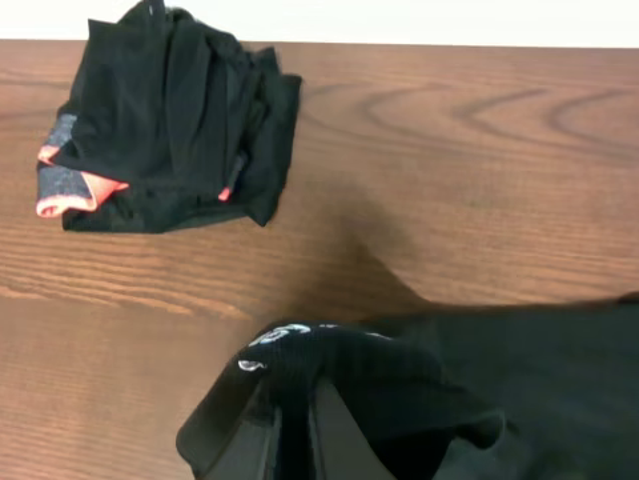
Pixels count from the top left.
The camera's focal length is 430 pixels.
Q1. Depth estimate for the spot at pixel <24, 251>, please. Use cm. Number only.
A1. 44.4

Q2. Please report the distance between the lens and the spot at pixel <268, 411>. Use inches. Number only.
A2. 2.9

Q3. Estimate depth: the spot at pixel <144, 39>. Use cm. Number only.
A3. 40.3

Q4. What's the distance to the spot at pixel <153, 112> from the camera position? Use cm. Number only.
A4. 37.3

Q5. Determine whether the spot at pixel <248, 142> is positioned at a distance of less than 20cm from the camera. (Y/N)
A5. N

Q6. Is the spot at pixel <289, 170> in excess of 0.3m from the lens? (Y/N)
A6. Y

